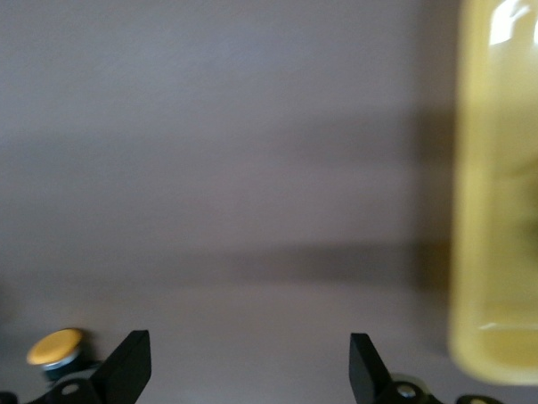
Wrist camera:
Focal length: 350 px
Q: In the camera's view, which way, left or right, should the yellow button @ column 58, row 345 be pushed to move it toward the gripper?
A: right
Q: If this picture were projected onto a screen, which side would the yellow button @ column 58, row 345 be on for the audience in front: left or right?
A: left
